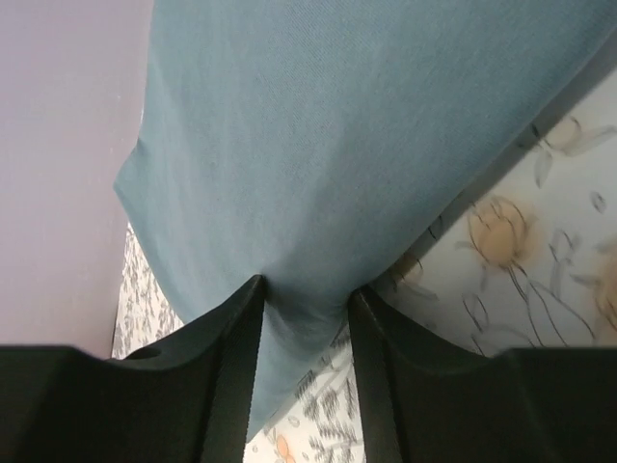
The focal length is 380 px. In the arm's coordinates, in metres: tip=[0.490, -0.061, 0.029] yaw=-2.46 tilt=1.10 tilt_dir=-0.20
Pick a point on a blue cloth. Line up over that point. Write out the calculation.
Blue cloth: at (313, 129)
Spot straight below the gripper: (305, 284)
Gap right in the picture ≈ 0.007 m
Gap up in the picture ≈ 0.059 m
Picture right, in the arm's axes = (cos(yaw), sin(yaw)) = (cos(-2.46), sin(-2.46)) = (-0.777, -0.630)
Picture up, in the arm's axes = (-sin(yaw), cos(yaw)) = (0.630, -0.777)
Move = gap right · picture right + gap up · picture up = 0.007 · (-0.777, -0.630) + 0.059 · (0.630, -0.777) = (0.032, -0.050) m
Target = tip + move = (0.490, -0.061) + (0.032, -0.050) = (0.522, -0.111) m
Length of the move = √(0.032² + (-0.050)²) = 0.059 m
Lined up to begin with (within 0.02 m)? 0.059 ≥ 0.02, so no
